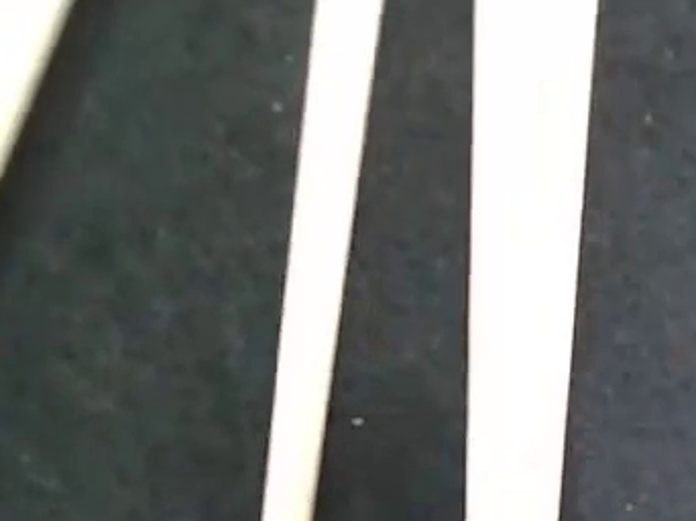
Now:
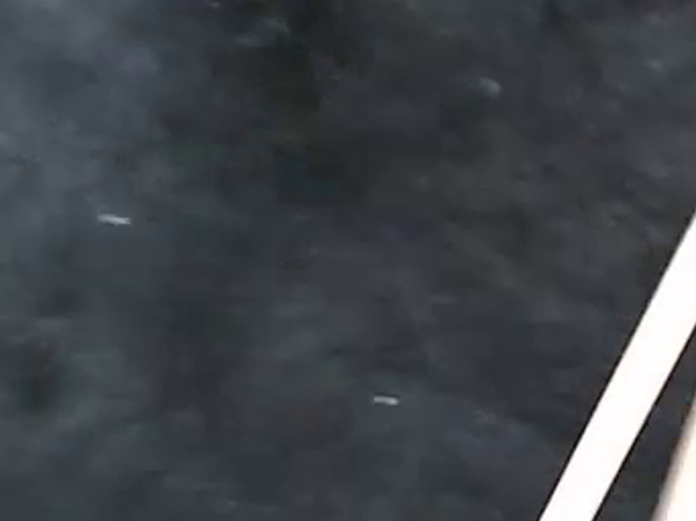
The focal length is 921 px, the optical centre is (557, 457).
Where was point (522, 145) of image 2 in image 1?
out of view
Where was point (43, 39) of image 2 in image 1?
out of view
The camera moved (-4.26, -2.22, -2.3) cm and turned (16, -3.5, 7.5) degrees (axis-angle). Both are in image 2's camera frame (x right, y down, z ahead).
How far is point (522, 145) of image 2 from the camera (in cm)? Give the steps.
Same point in image 1: out of view, so can't triangulate
Depth ≈ 11.5 cm
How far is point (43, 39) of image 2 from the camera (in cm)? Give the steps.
Same point in image 1: out of view, so can't triangulate
Depth ≈ 11.6 cm
